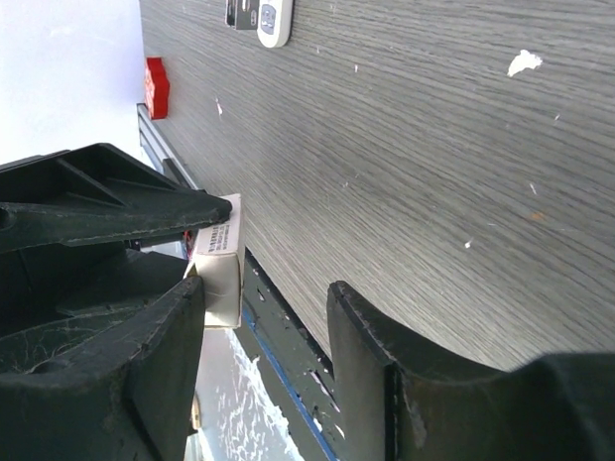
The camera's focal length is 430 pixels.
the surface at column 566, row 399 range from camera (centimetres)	3.4
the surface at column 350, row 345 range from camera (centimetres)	10.0
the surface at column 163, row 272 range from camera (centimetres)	18.8
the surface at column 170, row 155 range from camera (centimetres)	56.6
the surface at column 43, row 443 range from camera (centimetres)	4.7
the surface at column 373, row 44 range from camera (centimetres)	18.5
